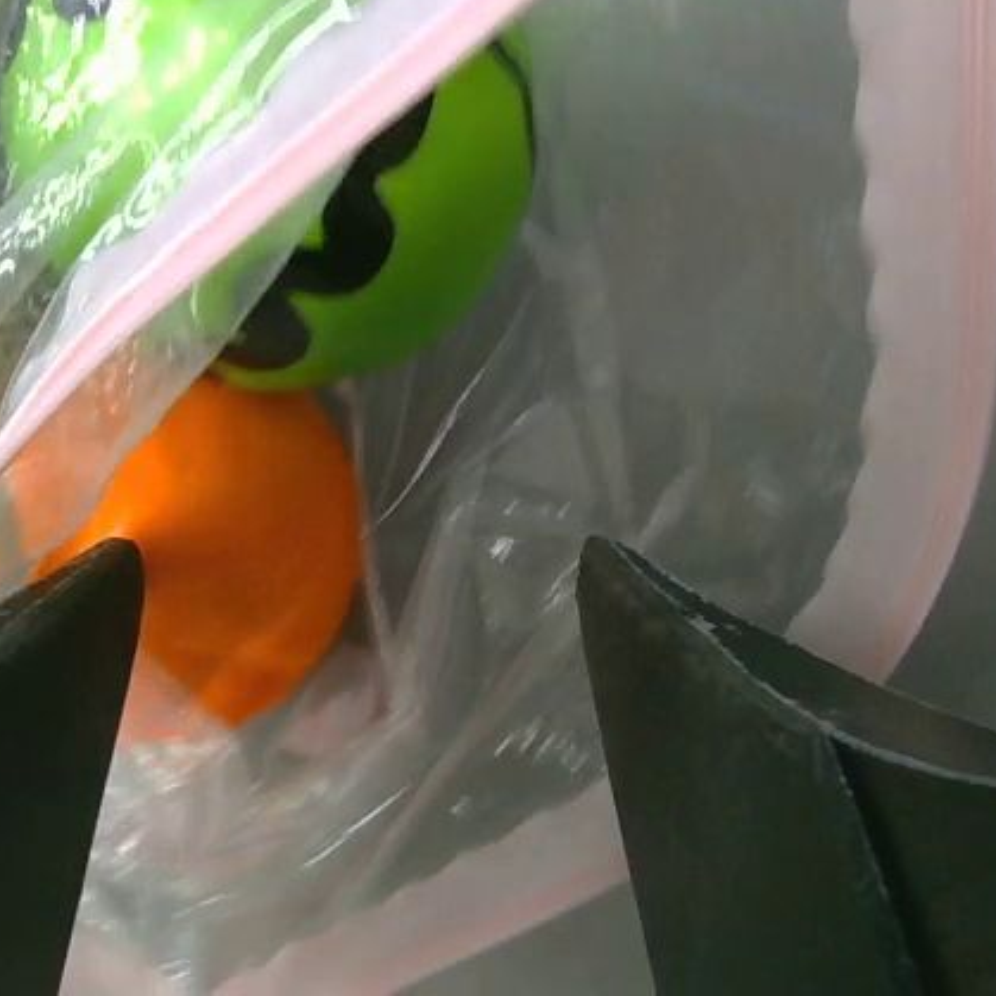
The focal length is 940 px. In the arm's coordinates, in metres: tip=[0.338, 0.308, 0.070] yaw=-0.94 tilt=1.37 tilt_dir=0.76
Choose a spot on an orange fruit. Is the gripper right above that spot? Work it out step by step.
Orange fruit: at (217, 547)
Spot straight below the gripper: (504, 632)
Offset right in the image ≈ -0.024 m
Offset up in the image ≈ 0.005 m
Image right, in the arm's axes = (cos(yaw), sin(yaw)) = (cos(-0.94), sin(-0.94)) = (0.590, -0.808)
Image up, in the arm's axes = (-sin(yaw), cos(yaw)) = (0.808, 0.590)
Move = offset right × image right + offset up × image up = -0.024 × (0.590, -0.808) + 0.005 × (0.808, 0.590) = (-0.010, 0.022) m
Goal = tip + move = (0.338, 0.308) + (-0.010, 0.022) = (0.328, 0.330) m
Distance to move = √((-0.010)² + 0.022²) = 0.024 m
Lined up (within 0.02 m)? 0.024 ≥ 0.02, so no
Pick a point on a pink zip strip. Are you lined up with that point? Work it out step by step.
Pink zip strip: at (930, 262)
Spot straight below the gripper: (504, 632)
Offset right in the image ≈ 0.091 m
Offset up in the image ≈ 0.055 m
Image right, in the arm's axes = (cos(yaw), sin(yaw)) = (cos(-0.94), sin(-0.94)) = (0.590, -0.808)
Image up, in the arm's axes = (-sin(yaw), cos(yaw)) = (0.808, 0.590)
Move = offset right × image right + offset up × image up = 0.091 × (0.590, -0.808) + 0.055 × (0.808, 0.590) = (0.098, -0.041) m
Goal = tip + move = (0.338, 0.308) + (0.098, -0.041) = (0.436, 0.267) m
Distance to move = √(0.098² + (-0.041)²) = 0.106 m
Lined up (within 0.02 m)? 0.106 ≥ 0.02, so no
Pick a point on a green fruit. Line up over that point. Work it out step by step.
Green fruit: at (450, 207)
Spot straight below the gripper: (504, 632)
Offset right in the image ≈ 0.030 m (measured parallel to the ground, though from here the point appears left of the landing spot)
Offset up in the image ≈ 0.044 m
Image right, in the arm's axes = (cos(yaw), sin(yaw)) = (cos(-0.94), sin(-0.94)) = (0.590, -0.808)
Image up, in the arm's axes = (-sin(yaw), cos(yaw)) = (0.808, 0.590)
Move = offset right × image right + offset up × image up = 0.030 × (0.590, -0.808) + 0.044 × (0.808, 0.590) = (0.053, 0.002) m
Goal = tip + move = (0.338, 0.308) + (0.053, 0.002) = (0.391, 0.310) m
Distance to move = √(0.053² + 0.002²) = 0.053 m
Already lined up (within 0.02 m)? 0.053 ≥ 0.02, so no
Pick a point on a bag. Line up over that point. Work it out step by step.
Bag: at (666, 426)
Spot straight below the gripper: (504, 632)
Offset right in the image ≈ 0.039 m
Offset up in the image ≈ 0.036 m
Image right, in the arm's axes = (cos(yaw), sin(yaw)) = (cos(-0.94), sin(-0.94)) = (0.590, -0.808)
Image up, in the arm's axes = (-sin(yaw), cos(yaw)) = (0.808, 0.590)
Move = offset right × image right + offset up × image up = 0.039 × (0.590, -0.808) + 0.036 × (0.808, 0.590) = (0.052, -0.010) m
Goal = tip + move = (0.338, 0.308) + (0.052, -0.010) = (0.390, 0.298) m
Distance to move = √(0.052² + (-0.010)²) = 0.053 m
Already lined up (within 0.02 m)? 0.053 ≥ 0.02, so no
